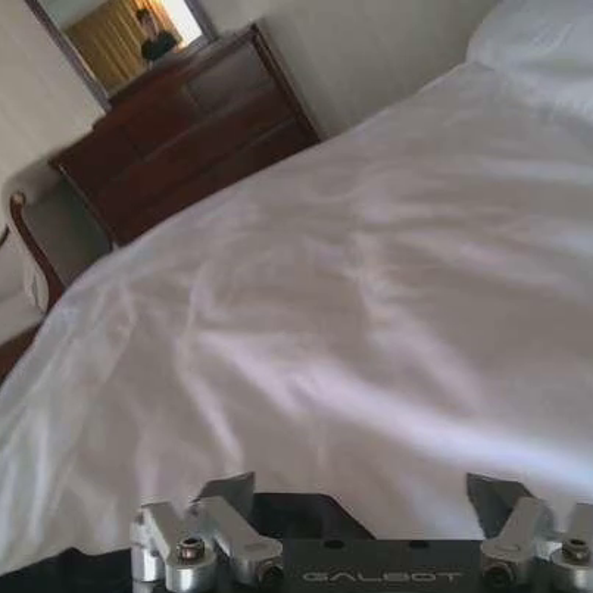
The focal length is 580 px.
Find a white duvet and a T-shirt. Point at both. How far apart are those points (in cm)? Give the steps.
White duvet: at (536, 278), depth ≈ 46.0 cm
T-shirt: at (156, 47), depth ≈ 282.6 cm
Gap in the image plane ≈ 180.0 cm
Depth gap = 282.6 − 46.0 = 236.6 cm
Straight-line distance = √(gap in the image plane² + depth gap²) = √(180.0² + 236.6²) = 297.3 cm
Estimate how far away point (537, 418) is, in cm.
34.8
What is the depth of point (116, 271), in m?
1.26
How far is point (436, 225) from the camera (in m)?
0.62
